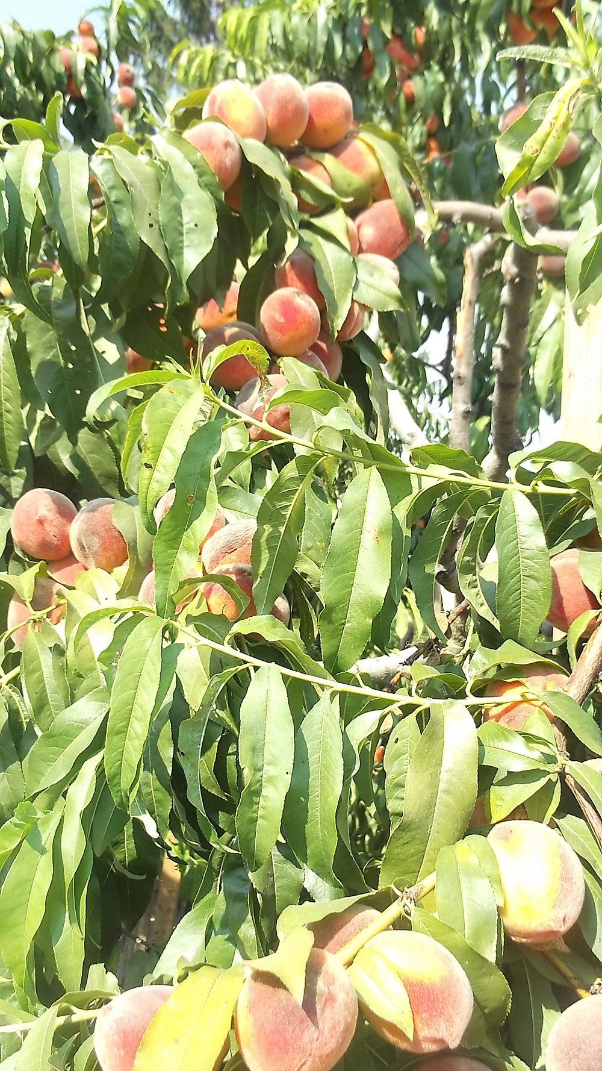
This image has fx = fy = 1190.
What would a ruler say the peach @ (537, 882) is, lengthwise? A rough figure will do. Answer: 70 mm
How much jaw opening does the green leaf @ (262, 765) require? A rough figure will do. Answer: 29 mm
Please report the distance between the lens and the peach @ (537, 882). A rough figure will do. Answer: 642 mm
